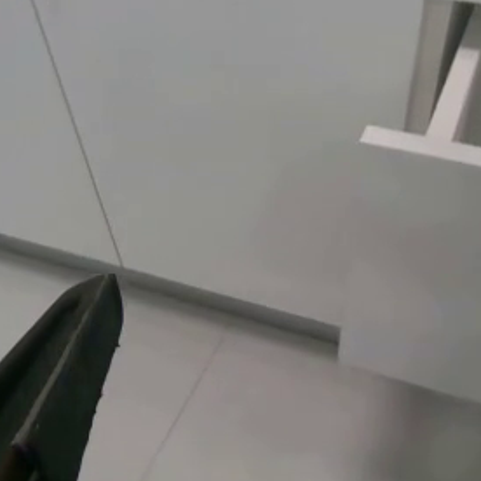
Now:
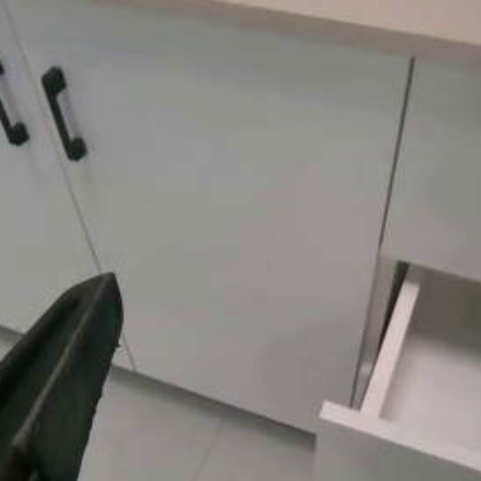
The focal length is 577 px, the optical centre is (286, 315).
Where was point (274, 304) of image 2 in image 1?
[280, 118]
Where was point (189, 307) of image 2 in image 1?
[172, 148]
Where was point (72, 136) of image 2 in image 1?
out of view
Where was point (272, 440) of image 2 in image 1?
[287, 350]
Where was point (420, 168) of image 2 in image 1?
out of view
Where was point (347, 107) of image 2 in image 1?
out of view
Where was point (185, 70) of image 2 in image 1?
out of view
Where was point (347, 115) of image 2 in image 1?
out of view
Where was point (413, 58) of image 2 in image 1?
out of view
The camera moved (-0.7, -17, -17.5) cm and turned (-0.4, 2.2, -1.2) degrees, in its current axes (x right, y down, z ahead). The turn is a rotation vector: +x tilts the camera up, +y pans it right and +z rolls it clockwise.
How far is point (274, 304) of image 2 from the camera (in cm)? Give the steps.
Match in image 1: (280, 118)
Lens distortion: small
With the camera's turn undone = (280, 118) rotated by (0.4, -2.2, 1.2) degrees = (262, 113)
Shift in y = 113 − 304 = -191 px
Pixels from centre = 113 − 315 = -202 px
Depth = (focal length × move down − pixels from centre × move ahead) ÷ shift = (577 × (-17) − (-202) × (-17.5)) ÷ (-191) = (-9809 − 3535) ÷ (-191) = -13344 ÷ (-191) = 69.9 cm
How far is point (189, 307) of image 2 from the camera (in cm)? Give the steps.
Match in image 1: (172, 148)
Lens distortion: small
With the camera's turn undone = (172, 148) rotated by (0.4, -2.2, 1.2) degrees = (152, 140)
Shift in y = 140 − 307 = -167 px
Pixels from centre = 140 − 315 = -175 px
Depth = (focal length × move down − pixels from centre × move ahead) ÷ shift = (577 × (-17) − (-175) × (-17.5)) ÷ (-167) = (-9809 − 3062.5) ÷ (-167) = -12871.5 ÷ (-167) = 77.1 cm
